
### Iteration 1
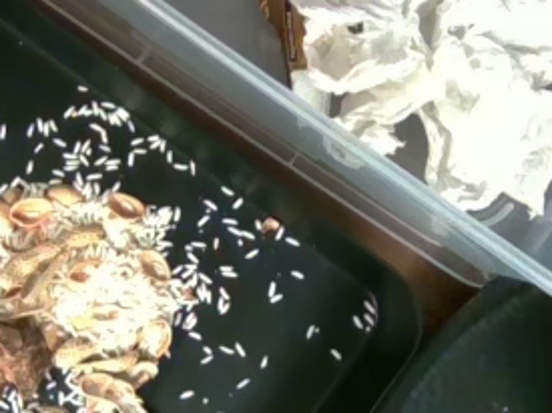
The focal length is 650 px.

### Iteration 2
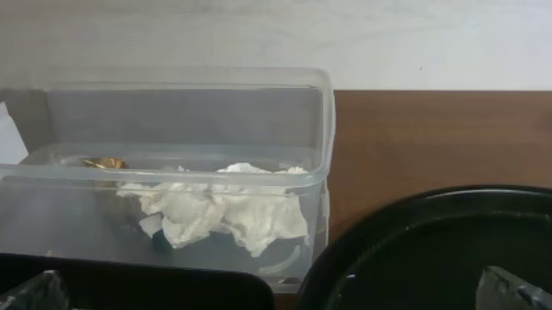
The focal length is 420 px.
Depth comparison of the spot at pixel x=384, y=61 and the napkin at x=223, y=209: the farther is the spot at pixel x=384, y=61.
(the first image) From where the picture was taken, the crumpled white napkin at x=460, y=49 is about 28.8 centimeters away.
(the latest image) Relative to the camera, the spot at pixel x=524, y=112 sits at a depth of 54.4 centimeters.
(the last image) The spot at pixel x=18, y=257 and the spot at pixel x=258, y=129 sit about 24.6 centimeters from each other.
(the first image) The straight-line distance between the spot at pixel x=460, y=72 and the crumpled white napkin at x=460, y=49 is 1.1 centimeters.
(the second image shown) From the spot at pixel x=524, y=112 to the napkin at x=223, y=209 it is 43.0 centimeters.
